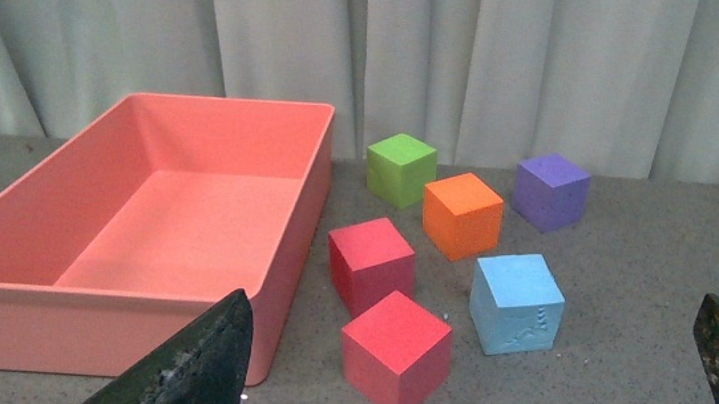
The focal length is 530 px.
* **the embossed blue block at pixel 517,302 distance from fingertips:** 33.2 centimeters
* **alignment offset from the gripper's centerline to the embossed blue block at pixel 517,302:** right: 6.8 centimeters, then down: 20.5 centimeters
